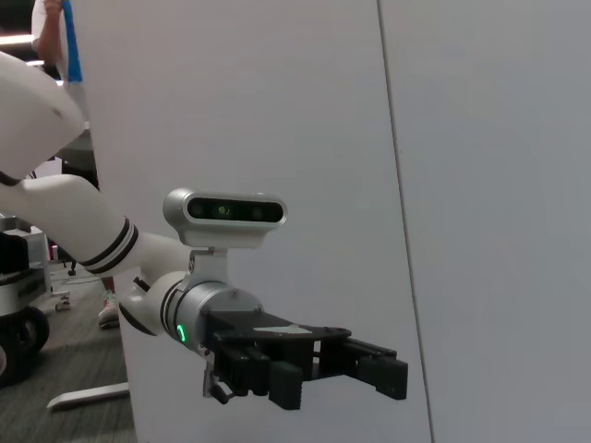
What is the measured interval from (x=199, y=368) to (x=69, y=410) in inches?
67.76

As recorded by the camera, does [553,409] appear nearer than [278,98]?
No

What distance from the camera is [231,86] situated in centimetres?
83.3

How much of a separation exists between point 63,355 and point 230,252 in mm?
2523

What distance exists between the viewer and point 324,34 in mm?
848

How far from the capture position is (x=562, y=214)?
92.9cm

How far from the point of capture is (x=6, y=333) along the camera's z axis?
2686mm

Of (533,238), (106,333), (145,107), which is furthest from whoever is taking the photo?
(106,333)

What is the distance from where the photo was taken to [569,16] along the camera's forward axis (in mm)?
903

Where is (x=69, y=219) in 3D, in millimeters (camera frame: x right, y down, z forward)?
(-227, -4, 552)

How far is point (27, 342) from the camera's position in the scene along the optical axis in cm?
288.8

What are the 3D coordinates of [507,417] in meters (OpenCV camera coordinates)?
(0.344, 0.326, 0.944)

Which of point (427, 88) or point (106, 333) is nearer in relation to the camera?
point (427, 88)

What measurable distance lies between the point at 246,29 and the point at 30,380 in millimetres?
2435

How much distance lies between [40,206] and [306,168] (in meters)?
0.417

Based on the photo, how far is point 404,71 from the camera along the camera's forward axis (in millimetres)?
870

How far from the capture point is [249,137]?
842mm

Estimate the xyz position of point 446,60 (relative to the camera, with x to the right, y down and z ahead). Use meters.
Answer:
(0.225, -0.253, 0.878)

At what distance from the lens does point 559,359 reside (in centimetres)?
95.1

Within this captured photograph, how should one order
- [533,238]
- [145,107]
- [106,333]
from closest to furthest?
[145,107]
[533,238]
[106,333]

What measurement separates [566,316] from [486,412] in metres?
0.210

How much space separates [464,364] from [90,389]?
2009mm

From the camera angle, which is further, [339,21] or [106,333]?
[106,333]
